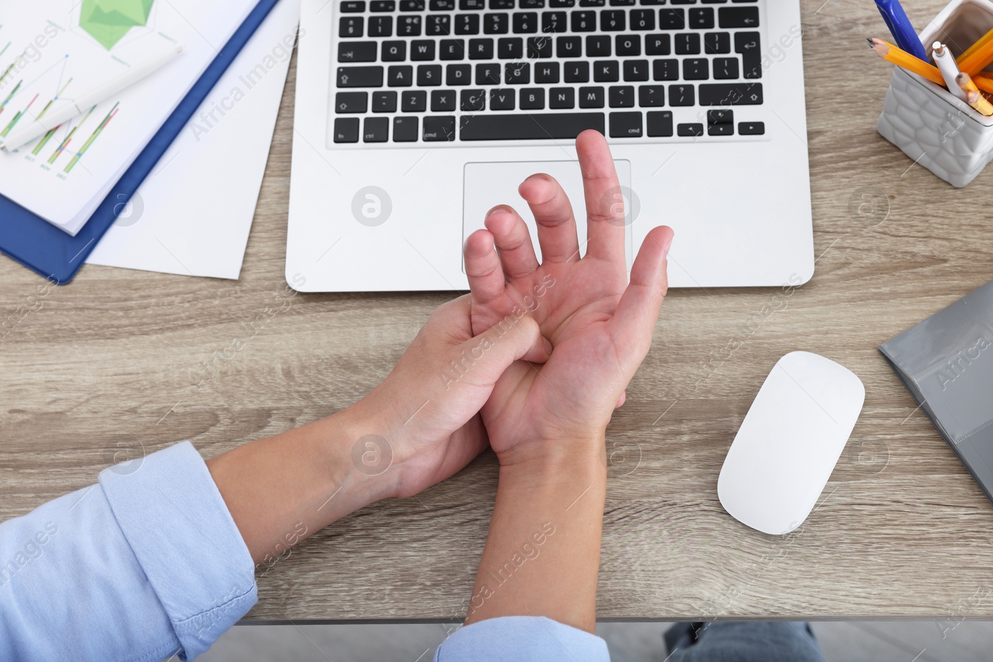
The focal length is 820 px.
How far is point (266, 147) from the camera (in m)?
0.595
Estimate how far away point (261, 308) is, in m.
0.575
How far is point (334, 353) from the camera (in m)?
0.566
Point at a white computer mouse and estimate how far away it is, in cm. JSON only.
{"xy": [790, 443], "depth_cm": 50.1}
